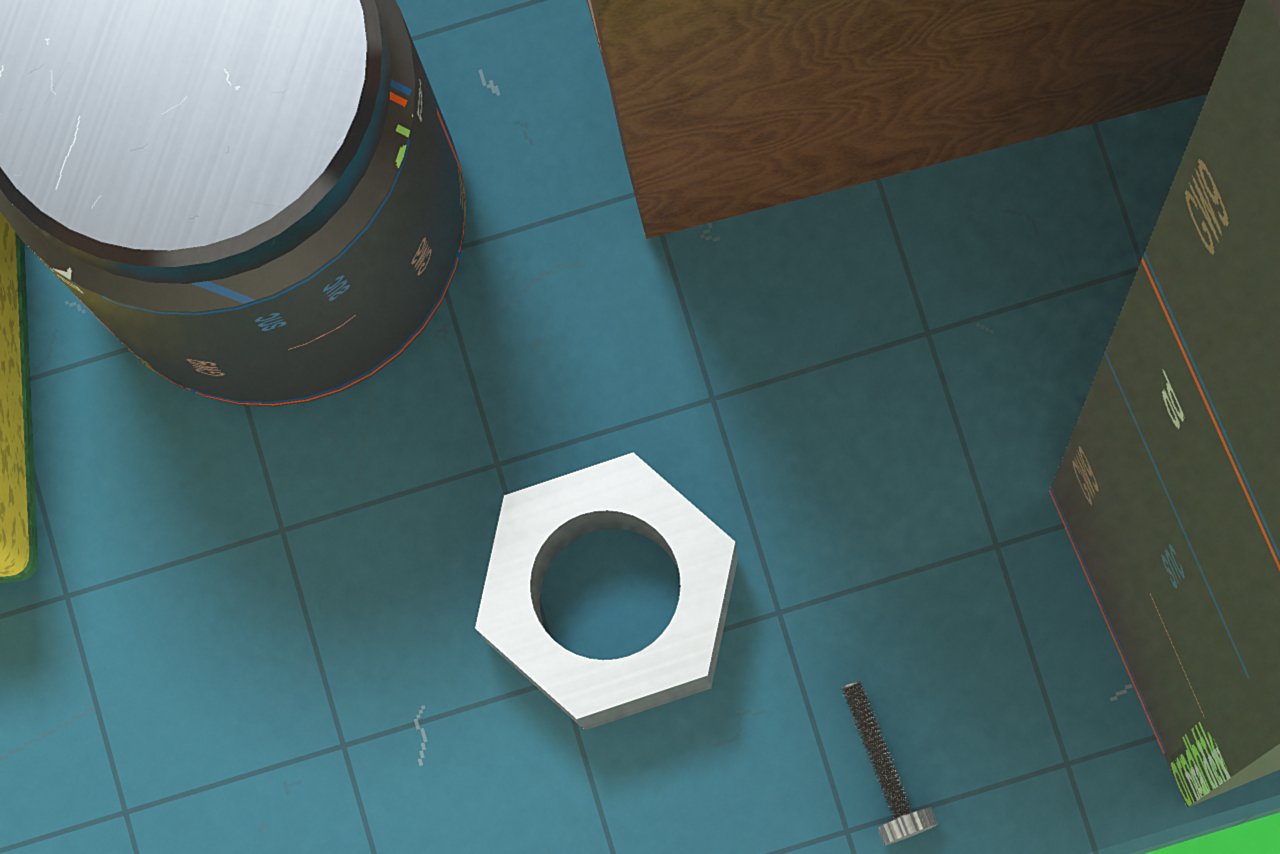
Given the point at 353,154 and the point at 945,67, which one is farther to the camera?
the point at 945,67

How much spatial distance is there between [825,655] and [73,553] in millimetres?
129

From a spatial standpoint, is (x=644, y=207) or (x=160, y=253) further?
(x=644, y=207)

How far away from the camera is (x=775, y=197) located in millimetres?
596

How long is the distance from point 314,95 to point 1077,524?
0.150m

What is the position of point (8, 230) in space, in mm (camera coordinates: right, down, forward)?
(-107, -33, 594)

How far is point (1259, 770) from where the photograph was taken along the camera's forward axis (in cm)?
54.0

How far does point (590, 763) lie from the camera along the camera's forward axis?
586 millimetres

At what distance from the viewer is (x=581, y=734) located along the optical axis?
1.927ft

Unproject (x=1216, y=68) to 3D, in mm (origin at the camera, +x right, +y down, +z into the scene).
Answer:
(96, -60, 586)

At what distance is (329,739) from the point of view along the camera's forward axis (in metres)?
0.589

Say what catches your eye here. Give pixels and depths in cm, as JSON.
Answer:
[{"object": "nut", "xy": [574, 516], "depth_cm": 57.3}]

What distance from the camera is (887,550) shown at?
0.590 metres

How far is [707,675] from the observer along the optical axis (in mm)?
568

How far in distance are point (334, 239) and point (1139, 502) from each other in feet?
0.405

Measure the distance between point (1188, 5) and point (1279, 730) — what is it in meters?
0.135

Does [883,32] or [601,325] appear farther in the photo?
[601,325]

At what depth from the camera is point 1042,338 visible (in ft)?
1.953
